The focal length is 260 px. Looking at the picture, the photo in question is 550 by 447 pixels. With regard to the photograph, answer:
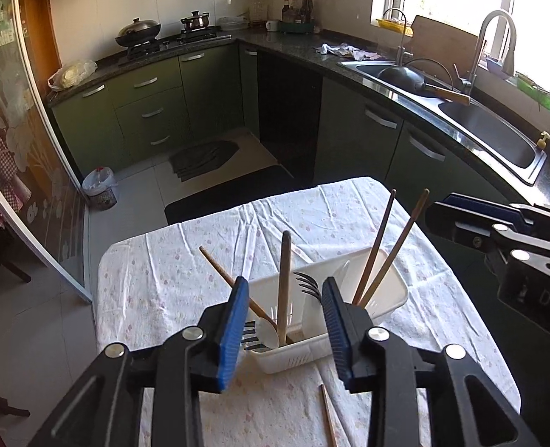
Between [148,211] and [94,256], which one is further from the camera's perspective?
[148,211]

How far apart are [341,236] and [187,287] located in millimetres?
265

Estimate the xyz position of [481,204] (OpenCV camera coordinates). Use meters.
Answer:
(0.119, -0.011, 0.116)

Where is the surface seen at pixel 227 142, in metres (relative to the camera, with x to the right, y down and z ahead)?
(-0.368, -0.617, 1.902)

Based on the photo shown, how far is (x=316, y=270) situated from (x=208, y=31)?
188.5 cm

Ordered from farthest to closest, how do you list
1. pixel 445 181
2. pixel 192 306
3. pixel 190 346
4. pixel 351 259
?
pixel 445 181
pixel 192 306
pixel 351 259
pixel 190 346

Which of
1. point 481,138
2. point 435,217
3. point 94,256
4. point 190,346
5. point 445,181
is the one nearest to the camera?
point 190,346

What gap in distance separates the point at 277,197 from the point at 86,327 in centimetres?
120.4

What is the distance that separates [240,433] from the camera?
0.796 ft

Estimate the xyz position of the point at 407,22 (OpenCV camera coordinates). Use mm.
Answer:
(691, -1065, 939)

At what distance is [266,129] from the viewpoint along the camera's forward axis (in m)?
1.590

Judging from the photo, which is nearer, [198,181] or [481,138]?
[481,138]

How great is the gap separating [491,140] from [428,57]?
483 millimetres

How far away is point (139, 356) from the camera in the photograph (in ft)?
0.232

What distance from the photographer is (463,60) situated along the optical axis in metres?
0.713

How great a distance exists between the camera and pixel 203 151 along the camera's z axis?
6.000 ft

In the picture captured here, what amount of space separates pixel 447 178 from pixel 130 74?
5.446 feet

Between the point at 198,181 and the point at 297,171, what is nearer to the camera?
the point at 297,171

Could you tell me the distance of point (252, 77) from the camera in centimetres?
143.6

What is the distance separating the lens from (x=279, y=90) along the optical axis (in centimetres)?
122.4

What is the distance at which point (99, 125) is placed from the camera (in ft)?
4.318

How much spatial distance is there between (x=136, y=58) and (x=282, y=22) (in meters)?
0.997

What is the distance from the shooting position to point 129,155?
1.592m
